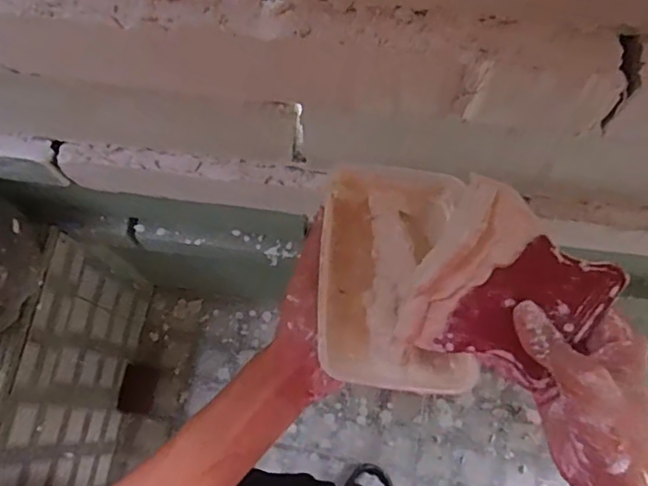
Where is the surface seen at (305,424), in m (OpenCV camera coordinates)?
(-0.046, 0.445, 1.363)

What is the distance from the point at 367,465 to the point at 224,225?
0.705 meters

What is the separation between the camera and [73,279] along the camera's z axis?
1051 millimetres

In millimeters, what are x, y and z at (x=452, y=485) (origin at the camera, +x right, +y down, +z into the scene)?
(305, 575, 1319)

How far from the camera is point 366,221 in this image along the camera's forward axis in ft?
1.455

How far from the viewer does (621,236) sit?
2.215 ft

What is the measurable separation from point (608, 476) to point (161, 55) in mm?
440

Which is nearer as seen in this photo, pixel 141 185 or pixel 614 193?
pixel 614 193

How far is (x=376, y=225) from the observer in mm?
443

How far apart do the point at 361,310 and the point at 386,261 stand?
1.69 inches

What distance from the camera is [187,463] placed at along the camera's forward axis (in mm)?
374

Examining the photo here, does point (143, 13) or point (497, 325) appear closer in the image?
point (497, 325)

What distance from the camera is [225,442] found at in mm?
385

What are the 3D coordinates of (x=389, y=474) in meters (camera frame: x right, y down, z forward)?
(0.156, 0.546, 1.313)

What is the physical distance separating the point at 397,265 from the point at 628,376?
16.8cm

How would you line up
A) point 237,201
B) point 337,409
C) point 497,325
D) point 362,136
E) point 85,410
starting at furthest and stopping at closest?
point 337,409 > point 85,410 > point 237,201 > point 362,136 > point 497,325

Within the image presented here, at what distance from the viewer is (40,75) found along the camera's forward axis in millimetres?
525

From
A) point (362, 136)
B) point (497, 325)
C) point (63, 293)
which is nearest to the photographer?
point (497, 325)

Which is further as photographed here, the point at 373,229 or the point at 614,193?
the point at 614,193

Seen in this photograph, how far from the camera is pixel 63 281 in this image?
102.0 cm

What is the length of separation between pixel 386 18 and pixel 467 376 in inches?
10.96

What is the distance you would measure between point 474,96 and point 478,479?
3.669ft

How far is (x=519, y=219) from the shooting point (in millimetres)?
337
